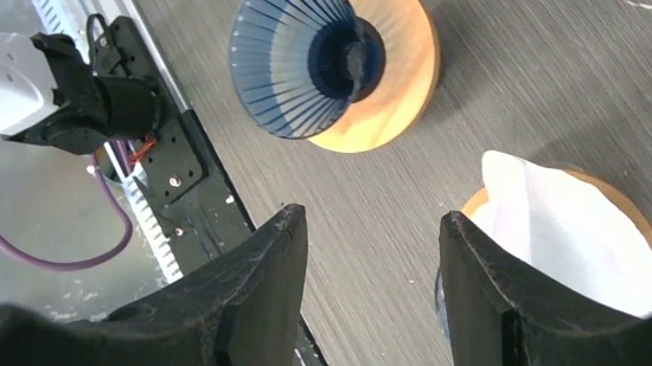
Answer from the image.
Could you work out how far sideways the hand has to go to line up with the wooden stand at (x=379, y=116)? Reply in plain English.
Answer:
The lateral move that lines the hand up with the wooden stand at (x=379, y=116) is 0.2 centimetres right.
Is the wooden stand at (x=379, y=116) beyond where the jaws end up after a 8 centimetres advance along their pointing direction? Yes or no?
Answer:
Yes.
